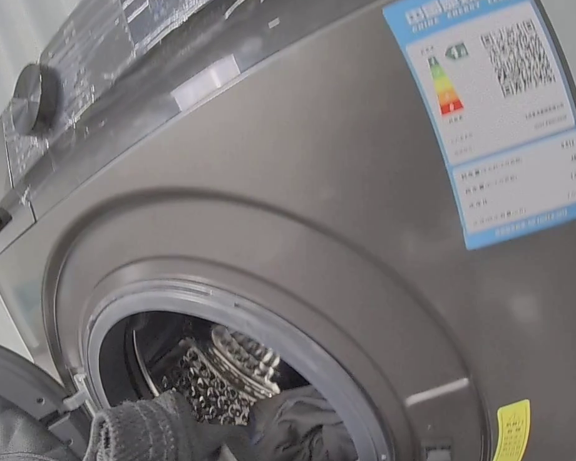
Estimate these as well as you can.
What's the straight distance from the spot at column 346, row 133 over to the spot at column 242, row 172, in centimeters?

About 5.8 centimeters

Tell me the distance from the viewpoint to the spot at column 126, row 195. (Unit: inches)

About 8.0 inches

